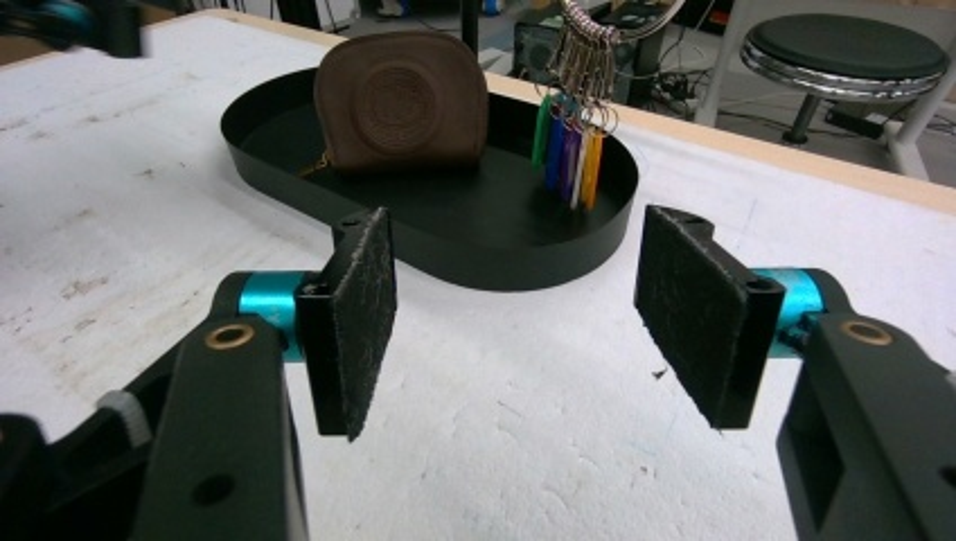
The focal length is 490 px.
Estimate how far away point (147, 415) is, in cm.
7.2
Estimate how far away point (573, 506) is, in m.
0.18
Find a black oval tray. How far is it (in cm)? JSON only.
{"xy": [485, 231], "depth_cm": 28.9}
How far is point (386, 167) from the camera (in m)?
0.33
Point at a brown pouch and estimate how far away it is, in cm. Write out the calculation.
Location: (400, 80)
Edge pixels: (317, 106), (485, 96)
Size in the image = √((485 - 317)² + (106 - 96)²) = 168 px
Real size ≈ 10.8 cm
Distance from the camera = focal length · real size / size in the image = 490 · 10.8 / 168 = 31.5 cm
